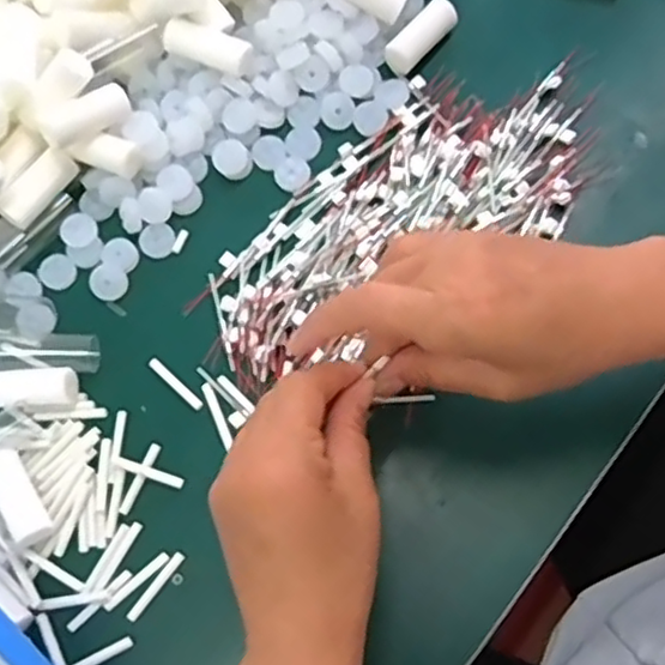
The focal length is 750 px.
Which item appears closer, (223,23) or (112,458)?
(112,458)

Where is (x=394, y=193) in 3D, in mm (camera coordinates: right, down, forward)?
(36, -79, 434)

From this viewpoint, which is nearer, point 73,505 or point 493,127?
point 73,505

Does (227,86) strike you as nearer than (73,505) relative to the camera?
No

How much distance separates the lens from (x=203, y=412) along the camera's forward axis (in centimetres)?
41.3

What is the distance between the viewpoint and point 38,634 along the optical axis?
0.378 m

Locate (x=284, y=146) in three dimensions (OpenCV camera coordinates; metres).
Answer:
(-0.029, -0.112, 0.465)

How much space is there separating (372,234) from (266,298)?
69 mm

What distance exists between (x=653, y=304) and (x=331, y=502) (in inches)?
5.67

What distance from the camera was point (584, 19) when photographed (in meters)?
0.489

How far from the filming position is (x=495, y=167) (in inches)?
17.21

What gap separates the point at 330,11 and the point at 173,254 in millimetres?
173

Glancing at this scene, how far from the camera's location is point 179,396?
41.8 cm

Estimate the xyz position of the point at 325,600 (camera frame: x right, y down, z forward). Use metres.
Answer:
(-0.003, 0.101, 0.275)

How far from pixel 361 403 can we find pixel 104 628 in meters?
0.183

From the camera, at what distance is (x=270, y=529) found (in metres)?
0.277

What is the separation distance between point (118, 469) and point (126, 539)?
0.124 ft

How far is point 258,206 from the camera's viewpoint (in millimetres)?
456

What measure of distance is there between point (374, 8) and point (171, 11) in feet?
0.391

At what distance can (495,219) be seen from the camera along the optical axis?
0.422 m

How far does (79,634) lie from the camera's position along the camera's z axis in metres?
0.376
